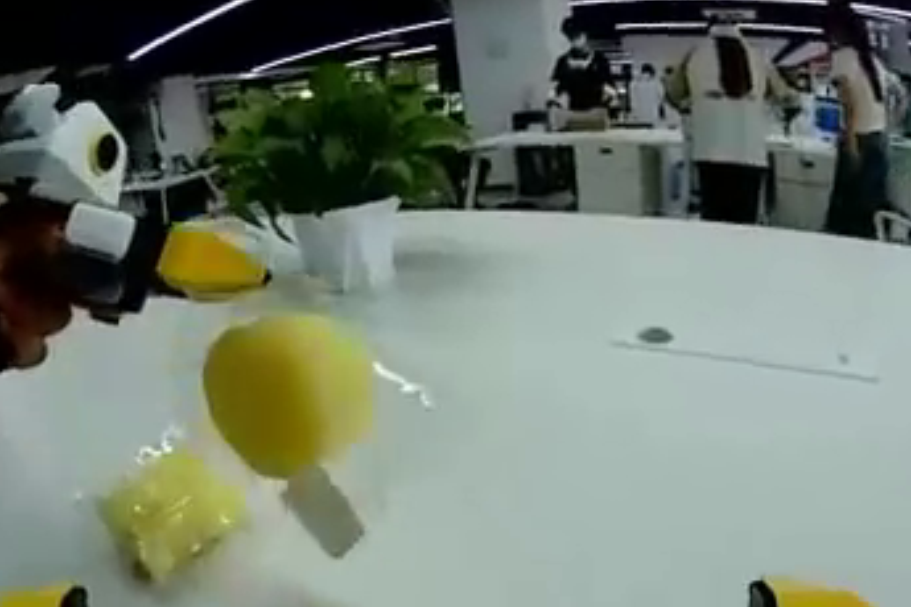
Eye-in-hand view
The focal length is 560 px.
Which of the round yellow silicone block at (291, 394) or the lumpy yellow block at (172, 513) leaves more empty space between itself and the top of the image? the lumpy yellow block
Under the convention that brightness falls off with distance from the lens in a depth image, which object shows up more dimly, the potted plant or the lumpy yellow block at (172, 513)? the potted plant
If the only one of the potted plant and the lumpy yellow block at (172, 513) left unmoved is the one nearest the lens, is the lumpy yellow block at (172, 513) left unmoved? yes
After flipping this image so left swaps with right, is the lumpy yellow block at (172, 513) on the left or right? right
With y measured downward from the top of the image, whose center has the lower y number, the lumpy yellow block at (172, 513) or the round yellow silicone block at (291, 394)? the round yellow silicone block
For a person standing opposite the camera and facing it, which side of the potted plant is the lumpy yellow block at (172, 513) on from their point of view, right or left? right
